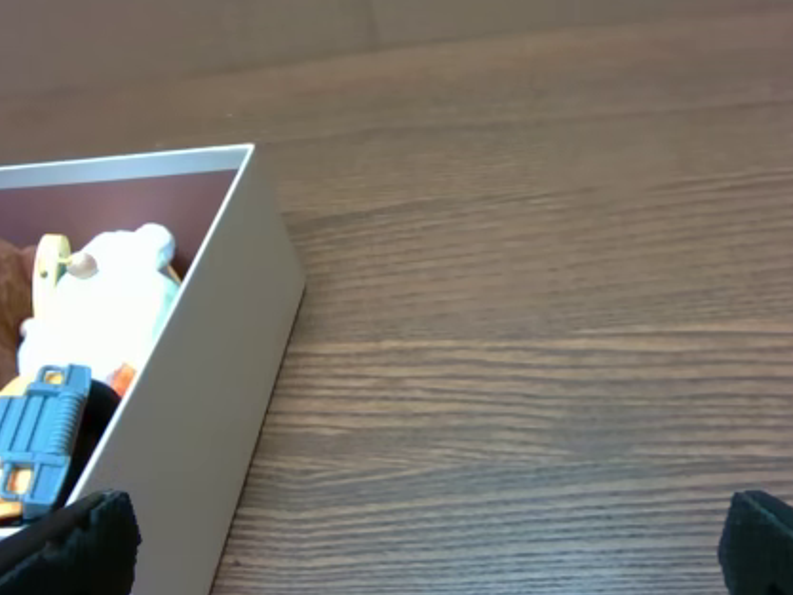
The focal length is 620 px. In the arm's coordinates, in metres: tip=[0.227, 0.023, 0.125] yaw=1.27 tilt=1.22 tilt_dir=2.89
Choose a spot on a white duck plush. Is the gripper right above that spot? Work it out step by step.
White duck plush: at (107, 286)
Going straight down, the gripper lands: below the picture
Error right in the picture ≈ -0.147 m
Error up in the picture ≈ 0.150 m
Picture right, in the arm's axes = (cos(yaw), sin(yaw)) = (cos(1.27), sin(1.27)) = (0.296, 0.955)
Picture up, in the arm's axes = (-sin(yaw), cos(yaw)) = (-0.955, 0.296)
Move = error right × picture right + error up × picture up = -0.147 × (0.296, 0.955) + 0.150 × (-0.955, 0.296) = (-0.187, -0.096) m
Target = tip + move = (0.227, 0.023) + (-0.187, -0.096) = (0.040, -0.073) m
Distance to move = √((-0.187)² + (-0.096)²) = 0.210 m
Lined up (within 0.02 m)? 0.210 ≥ 0.02, so no
